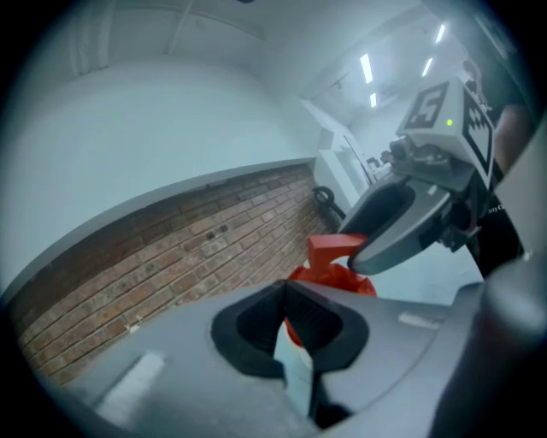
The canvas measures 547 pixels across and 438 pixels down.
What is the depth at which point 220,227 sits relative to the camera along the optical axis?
1.893 feet

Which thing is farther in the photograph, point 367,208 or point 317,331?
point 367,208

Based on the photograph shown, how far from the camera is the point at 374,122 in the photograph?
3303 millimetres

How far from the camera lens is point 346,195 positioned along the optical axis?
113.4cm

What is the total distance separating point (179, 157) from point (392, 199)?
648 millimetres

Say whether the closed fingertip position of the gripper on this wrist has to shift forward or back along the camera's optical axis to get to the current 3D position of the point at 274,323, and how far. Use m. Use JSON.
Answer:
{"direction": "back", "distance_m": 0.025}

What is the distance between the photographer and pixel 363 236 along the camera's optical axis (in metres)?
0.123

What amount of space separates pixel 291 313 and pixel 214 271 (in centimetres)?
51.7

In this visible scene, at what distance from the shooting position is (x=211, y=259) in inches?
19.99

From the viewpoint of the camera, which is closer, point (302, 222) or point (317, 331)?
point (317, 331)

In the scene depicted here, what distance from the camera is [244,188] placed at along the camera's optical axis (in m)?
0.721

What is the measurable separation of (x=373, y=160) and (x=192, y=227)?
180.35 inches

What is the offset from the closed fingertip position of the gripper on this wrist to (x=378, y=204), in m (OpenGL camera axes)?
(0.117, 0.070, -0.026)

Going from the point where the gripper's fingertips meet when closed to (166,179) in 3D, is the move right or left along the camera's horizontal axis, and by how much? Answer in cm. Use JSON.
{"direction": "left", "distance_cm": 41.2}

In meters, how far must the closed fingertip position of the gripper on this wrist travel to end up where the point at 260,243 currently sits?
0.582

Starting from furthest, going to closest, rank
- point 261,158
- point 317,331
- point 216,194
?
point 261,158 > point 216,194 > point 317,331

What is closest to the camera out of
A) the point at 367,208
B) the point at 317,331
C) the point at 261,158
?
the point at 317,331

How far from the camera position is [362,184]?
225.5cm

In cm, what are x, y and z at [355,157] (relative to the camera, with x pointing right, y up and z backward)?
(176.0, 135.1, -251.6)

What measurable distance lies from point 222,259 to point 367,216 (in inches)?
22.30

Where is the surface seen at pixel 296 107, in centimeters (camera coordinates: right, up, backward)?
(18.2, 108.1, -103.1)

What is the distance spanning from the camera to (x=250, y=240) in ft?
2.131

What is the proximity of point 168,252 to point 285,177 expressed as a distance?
88.2 centimetres

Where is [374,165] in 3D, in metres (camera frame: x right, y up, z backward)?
(2.738, 1.459, -2.979)

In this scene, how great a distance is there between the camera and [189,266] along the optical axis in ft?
1.458

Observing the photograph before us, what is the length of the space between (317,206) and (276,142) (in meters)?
0.633

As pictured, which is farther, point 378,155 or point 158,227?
point 378,155
